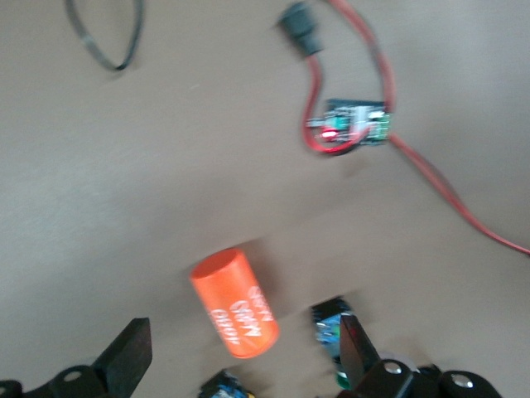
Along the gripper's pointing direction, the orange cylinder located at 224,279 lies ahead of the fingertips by 8.4cm.
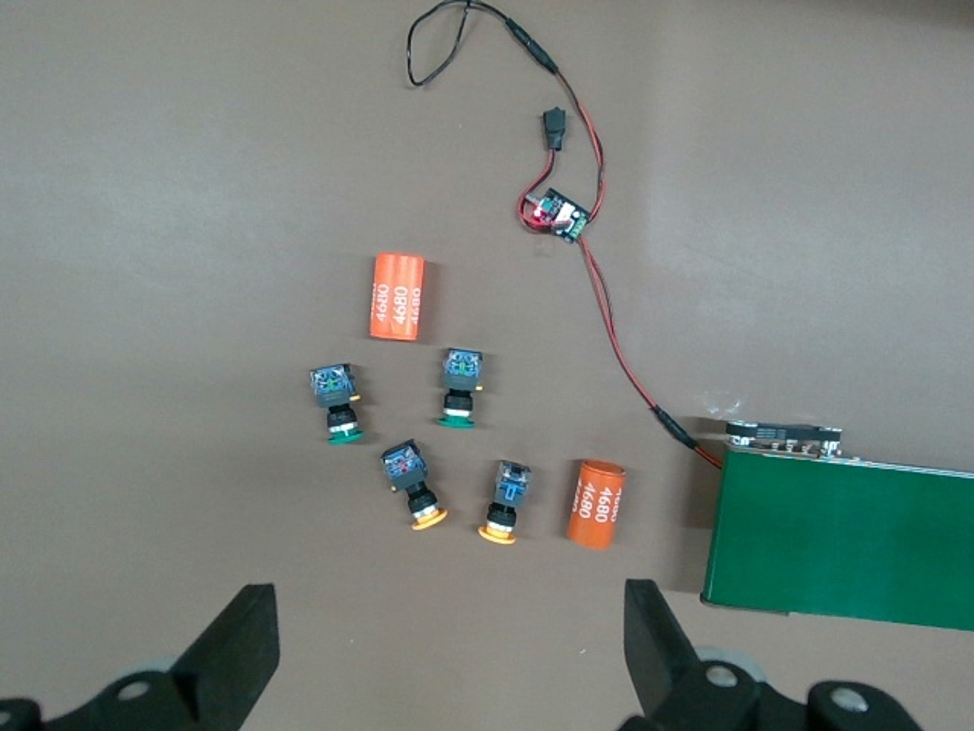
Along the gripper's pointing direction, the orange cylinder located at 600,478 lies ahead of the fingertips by 40.7cm.
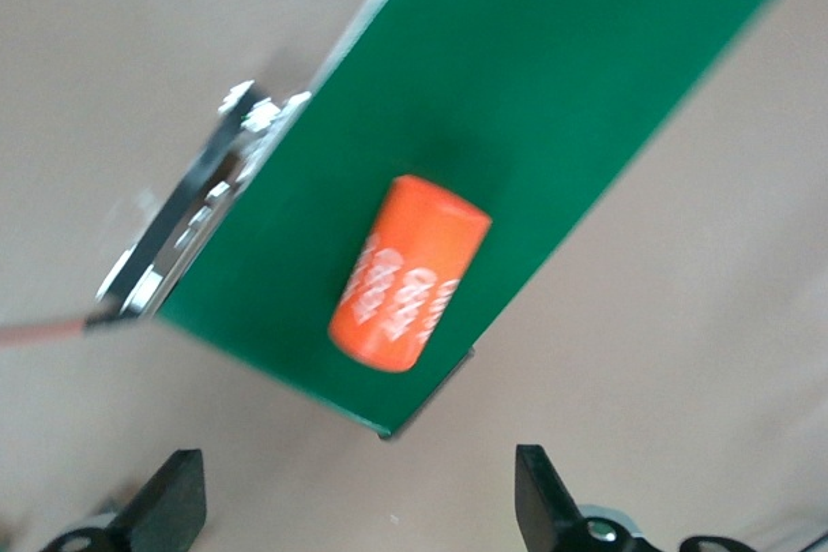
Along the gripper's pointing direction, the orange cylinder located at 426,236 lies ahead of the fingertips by 7.0cm.
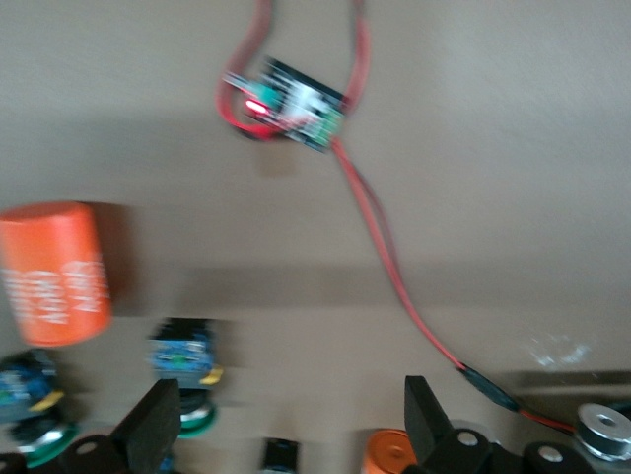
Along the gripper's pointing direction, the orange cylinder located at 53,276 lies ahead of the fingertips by 6.3cm.
